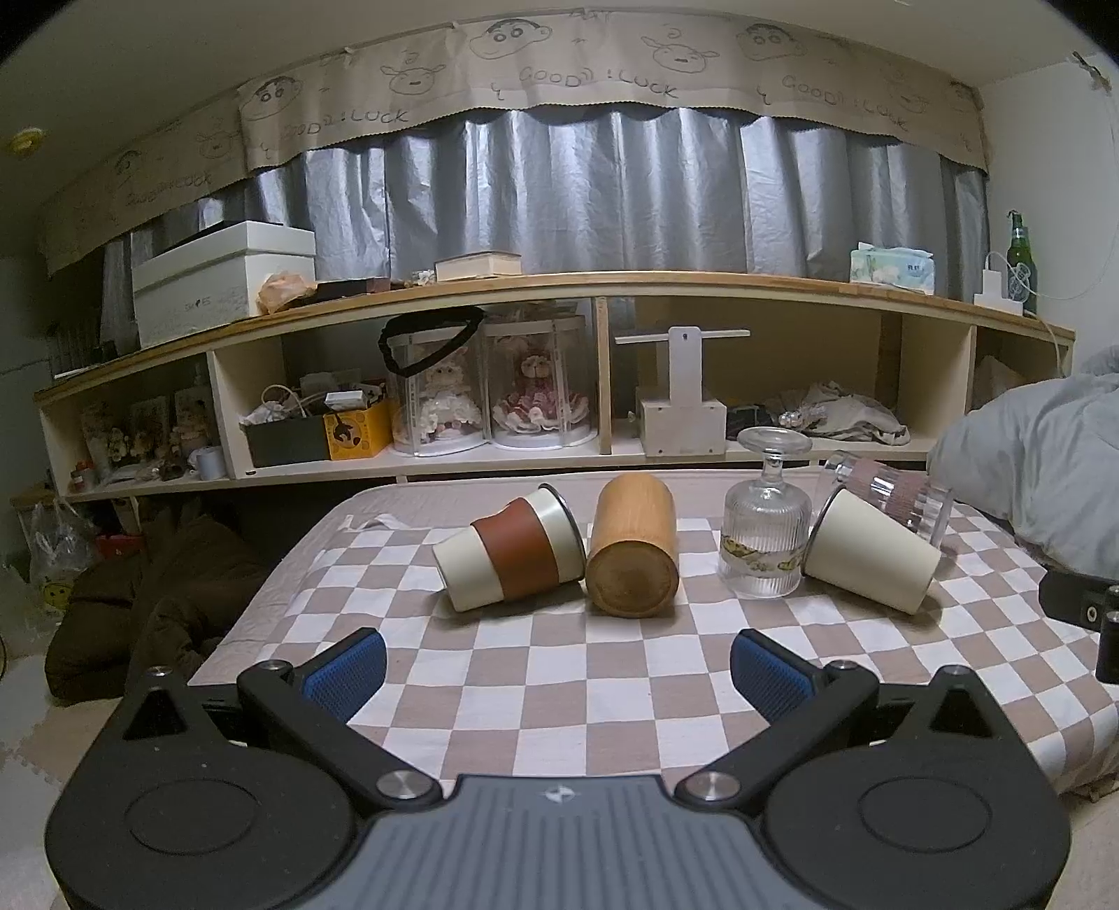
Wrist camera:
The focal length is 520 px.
### Estimate how far from the lens the checkered cloth near <561, 687> is. Answer in millimetres. Digits only.
318

### Does the tan cylinder near <631, 567> measure wider than 26 millimeters across?
yes

